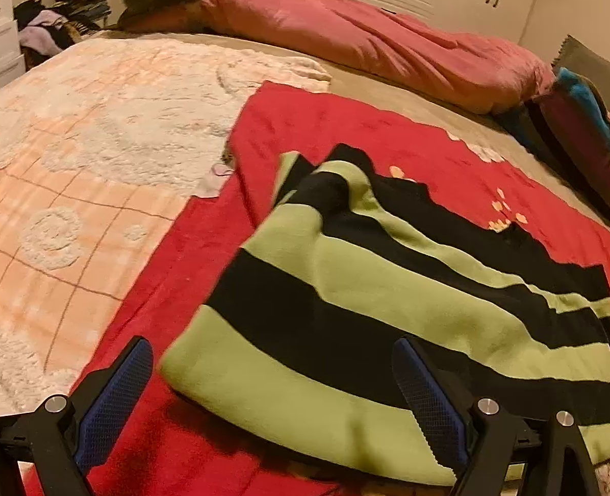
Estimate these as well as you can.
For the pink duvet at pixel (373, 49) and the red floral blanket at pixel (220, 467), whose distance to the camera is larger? The pink duvet
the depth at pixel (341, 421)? 130 mm
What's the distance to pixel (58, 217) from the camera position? 204 mm
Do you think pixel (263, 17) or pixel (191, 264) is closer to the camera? Pixel (191, 264)
